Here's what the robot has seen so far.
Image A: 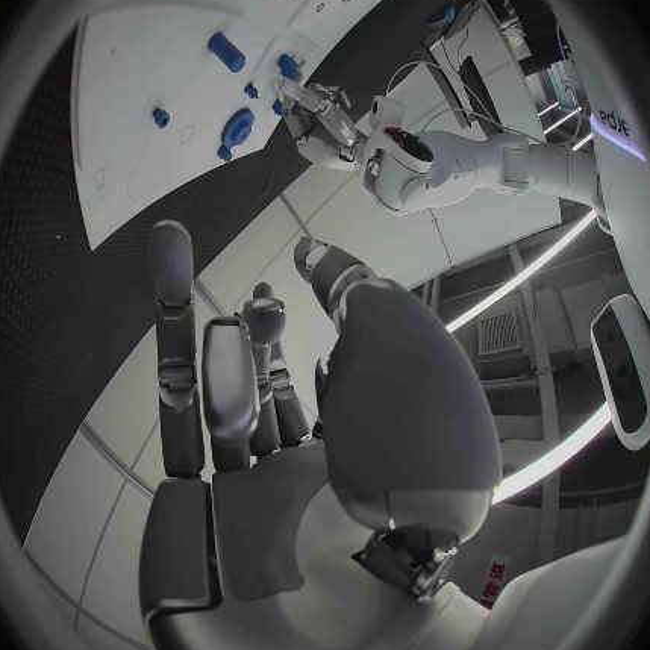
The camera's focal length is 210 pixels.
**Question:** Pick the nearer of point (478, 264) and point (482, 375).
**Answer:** Point (482, 375)

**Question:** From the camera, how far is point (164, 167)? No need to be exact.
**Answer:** 0.2 metres

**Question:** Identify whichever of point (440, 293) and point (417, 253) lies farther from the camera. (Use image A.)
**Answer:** Point (440, 293)

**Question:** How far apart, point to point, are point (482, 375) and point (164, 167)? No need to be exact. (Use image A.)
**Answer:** 3.1 metres

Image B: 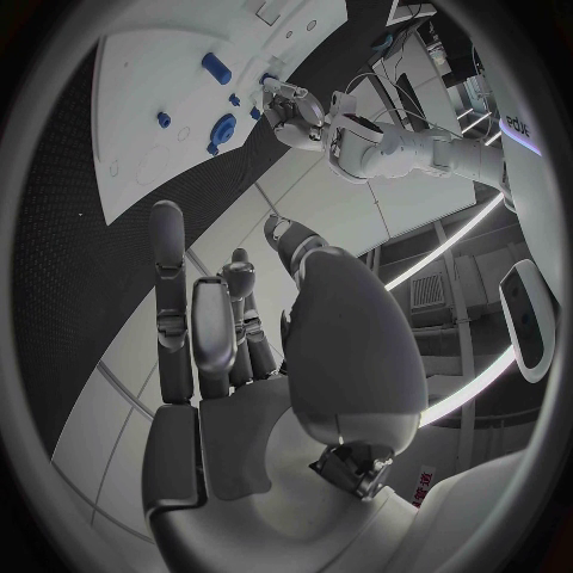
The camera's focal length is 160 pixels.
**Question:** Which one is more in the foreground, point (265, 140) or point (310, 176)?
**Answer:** Point (265, 140)

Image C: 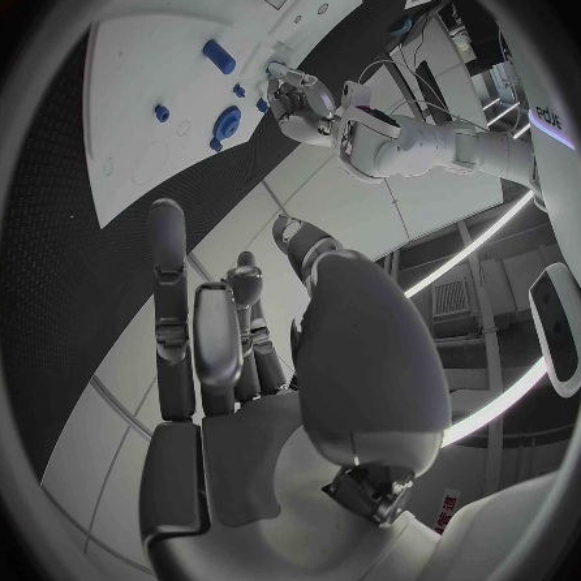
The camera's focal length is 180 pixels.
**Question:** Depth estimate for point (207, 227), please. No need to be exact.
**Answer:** 0.8 metres

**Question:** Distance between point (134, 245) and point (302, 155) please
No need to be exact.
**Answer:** 1.7 metres

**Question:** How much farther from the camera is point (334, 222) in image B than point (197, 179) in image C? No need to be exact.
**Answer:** 1.3 metres

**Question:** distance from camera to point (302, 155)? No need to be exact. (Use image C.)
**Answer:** 1.6 metres

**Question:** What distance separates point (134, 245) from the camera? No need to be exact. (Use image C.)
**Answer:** 0.3 metres

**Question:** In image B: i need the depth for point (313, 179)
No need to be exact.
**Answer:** 1.6 metres

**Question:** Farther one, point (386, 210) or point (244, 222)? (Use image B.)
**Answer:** Point (244, 222)

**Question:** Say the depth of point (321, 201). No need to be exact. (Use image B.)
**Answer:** 1.6 metres

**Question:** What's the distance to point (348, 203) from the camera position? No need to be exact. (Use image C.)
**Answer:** 1.6 metres

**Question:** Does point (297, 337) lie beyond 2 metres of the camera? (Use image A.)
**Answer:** No

